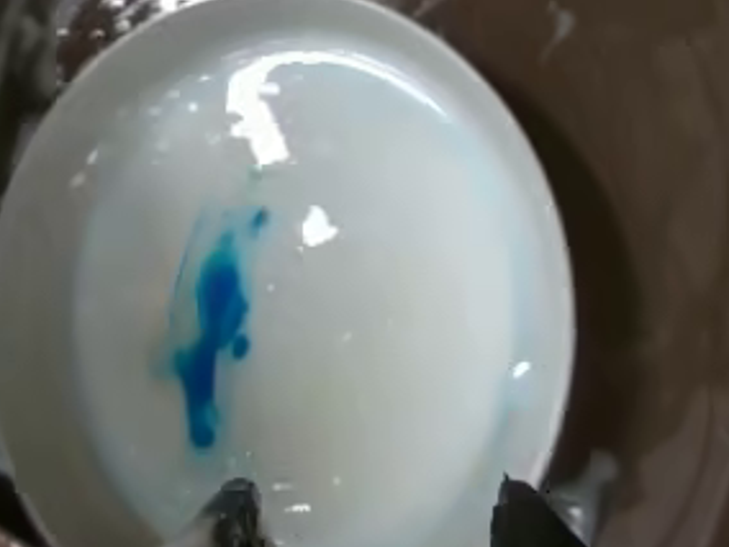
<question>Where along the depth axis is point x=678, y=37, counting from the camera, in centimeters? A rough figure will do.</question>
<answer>21 cm</answer>
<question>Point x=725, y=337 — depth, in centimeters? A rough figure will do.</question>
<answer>20 cm</answer>
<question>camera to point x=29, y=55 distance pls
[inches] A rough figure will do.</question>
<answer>12 in</answer>
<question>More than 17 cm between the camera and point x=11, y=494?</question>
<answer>Yes</answer>
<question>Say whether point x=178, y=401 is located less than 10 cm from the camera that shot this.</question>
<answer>No</answer>
